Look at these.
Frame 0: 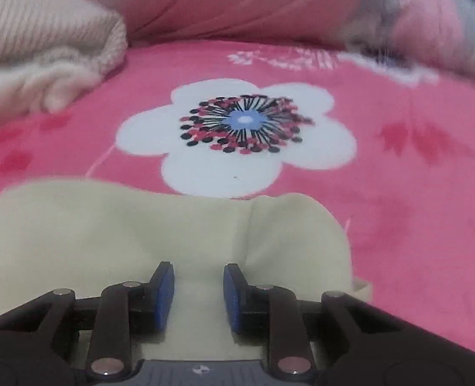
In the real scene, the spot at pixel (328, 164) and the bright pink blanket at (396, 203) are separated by 7.5 centimeters, point to point.
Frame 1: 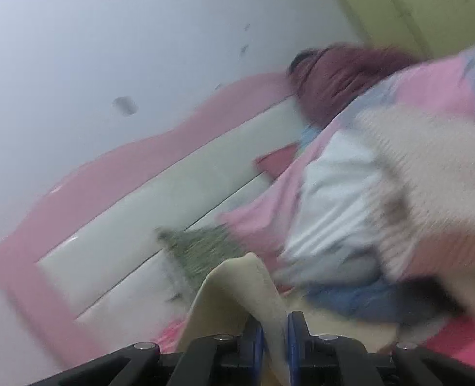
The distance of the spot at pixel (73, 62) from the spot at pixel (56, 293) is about 76.6 centimeters.
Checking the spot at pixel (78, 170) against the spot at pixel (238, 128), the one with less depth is the spot at pixel (78, 170).
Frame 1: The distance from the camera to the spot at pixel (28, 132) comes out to 100.3 centimeters.
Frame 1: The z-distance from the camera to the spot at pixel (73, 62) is 113.0 centimeters.
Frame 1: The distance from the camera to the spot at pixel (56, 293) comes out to 92.8 centimeters.
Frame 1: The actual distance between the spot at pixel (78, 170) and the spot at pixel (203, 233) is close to 44.5 centimeters.
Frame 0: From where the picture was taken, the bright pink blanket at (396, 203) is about 26.2 centimeters away.
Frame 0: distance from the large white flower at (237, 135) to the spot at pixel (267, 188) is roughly 8.3 centimeters
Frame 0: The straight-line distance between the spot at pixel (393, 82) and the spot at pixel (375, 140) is 24.0 centimeters.
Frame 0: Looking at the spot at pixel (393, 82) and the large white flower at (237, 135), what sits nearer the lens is the large white flower at (237, 135).
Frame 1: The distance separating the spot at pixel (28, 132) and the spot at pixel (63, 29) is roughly 42.5 centimeters.
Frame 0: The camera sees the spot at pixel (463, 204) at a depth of 26.8 centimeters.
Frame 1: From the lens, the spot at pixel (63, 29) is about 112.5 centimeters away.
